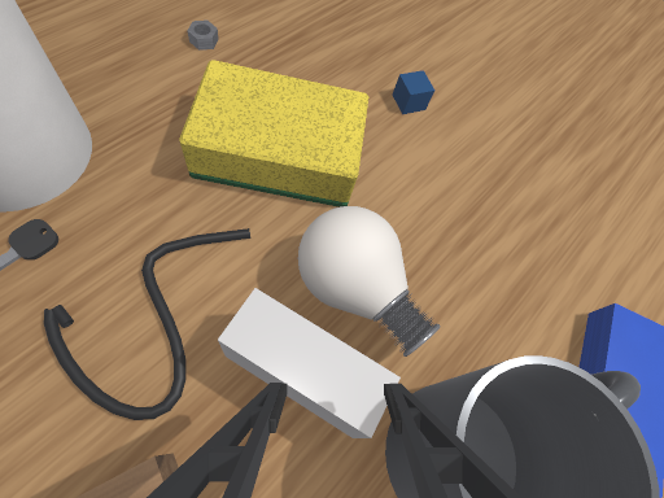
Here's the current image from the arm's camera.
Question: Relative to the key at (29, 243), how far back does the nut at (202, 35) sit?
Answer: Something like 0.076 meters.

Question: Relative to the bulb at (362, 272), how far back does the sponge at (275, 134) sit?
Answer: Something like 0.044 meters.

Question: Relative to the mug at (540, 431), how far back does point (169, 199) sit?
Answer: Something like 0.060 meters.

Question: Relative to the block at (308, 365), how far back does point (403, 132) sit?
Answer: Something like 0.123 meters.

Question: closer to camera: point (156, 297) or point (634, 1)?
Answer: Closer: point (156, 297)

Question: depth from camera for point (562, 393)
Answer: Maybe 0.176 meters.

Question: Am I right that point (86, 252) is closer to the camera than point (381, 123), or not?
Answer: yep

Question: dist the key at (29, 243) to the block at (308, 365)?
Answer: Estimated: 0.176 meters.

